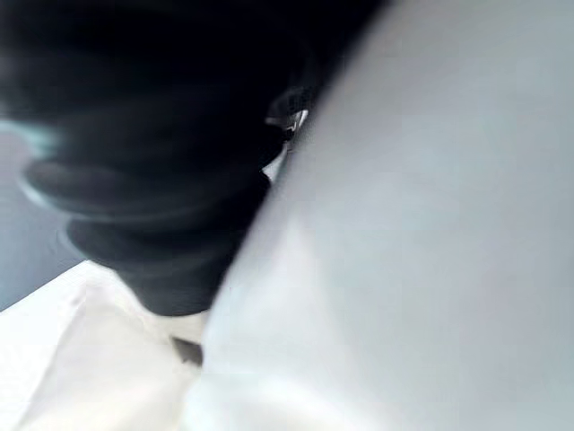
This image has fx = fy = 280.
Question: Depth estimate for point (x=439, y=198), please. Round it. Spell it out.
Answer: ten centimetres

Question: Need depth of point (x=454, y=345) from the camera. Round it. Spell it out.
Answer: ten centimetres

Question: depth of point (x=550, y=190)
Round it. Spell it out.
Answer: eight centimetres

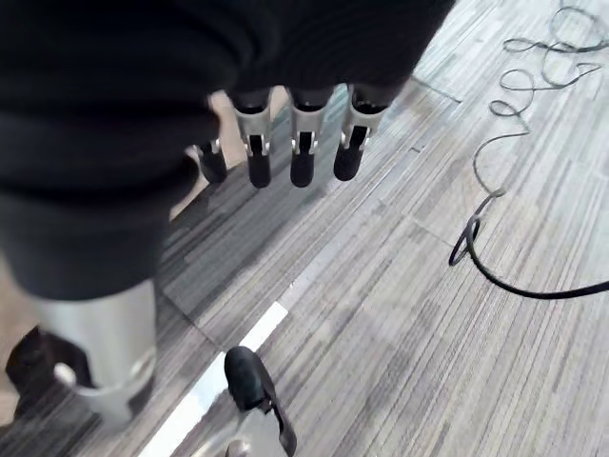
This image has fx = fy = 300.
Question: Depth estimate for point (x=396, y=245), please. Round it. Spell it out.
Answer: seventy centimetres

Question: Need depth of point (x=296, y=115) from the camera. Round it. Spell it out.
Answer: sixteen centimetres

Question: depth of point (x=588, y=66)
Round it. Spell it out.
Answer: one hundred four centimetres

